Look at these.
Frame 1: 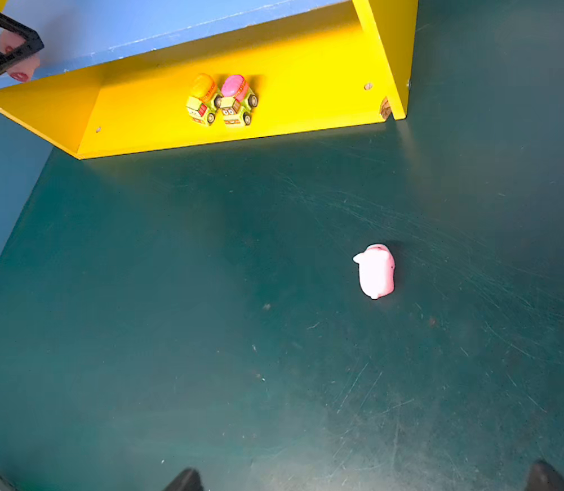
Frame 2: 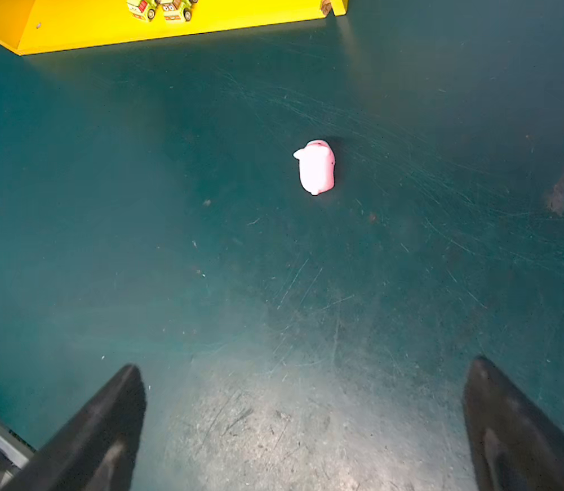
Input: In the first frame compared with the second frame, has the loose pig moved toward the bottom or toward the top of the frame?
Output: Toward the bottom
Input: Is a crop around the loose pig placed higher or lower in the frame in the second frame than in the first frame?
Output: Higher
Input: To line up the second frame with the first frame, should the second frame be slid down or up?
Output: Down
